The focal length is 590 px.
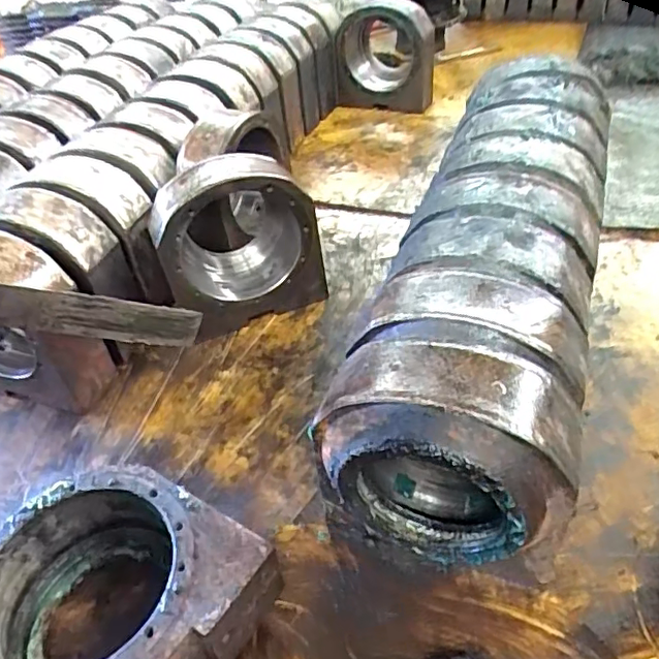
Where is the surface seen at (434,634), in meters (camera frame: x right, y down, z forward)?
(0.099, 0.288, 0.558)

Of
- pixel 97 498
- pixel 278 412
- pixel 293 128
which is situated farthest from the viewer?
pixel 293 128

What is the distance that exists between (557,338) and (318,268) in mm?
464

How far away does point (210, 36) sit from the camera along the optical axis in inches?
51.20

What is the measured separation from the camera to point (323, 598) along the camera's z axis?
597mm

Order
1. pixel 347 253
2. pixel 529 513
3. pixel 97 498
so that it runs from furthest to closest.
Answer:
1. pixel 347 253
2. pixel 97 498
3. pixel 529 513

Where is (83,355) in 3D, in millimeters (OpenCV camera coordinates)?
(-320, 34, 769)

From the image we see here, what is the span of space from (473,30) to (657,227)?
44.24 inches

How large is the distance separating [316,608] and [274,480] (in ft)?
0.54

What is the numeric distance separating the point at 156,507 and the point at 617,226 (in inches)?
32.82

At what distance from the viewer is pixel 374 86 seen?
1.43m

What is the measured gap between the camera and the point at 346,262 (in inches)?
39.77

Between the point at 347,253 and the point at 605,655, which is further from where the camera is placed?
the point at 347,253

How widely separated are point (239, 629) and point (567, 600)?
1.024ft

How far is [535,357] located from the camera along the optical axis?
50.9 cm

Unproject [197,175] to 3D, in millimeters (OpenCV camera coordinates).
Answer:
(-178, -209, 801)

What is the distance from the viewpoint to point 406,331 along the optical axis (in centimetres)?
53.8

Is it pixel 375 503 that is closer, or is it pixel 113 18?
pixel 375 503

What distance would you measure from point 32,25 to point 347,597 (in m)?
1.67

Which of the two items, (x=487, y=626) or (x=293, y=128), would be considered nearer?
(x=487, y=626)

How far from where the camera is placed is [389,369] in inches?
19.74

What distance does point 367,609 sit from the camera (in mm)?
582

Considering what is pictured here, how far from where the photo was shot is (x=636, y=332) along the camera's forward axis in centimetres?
80.8
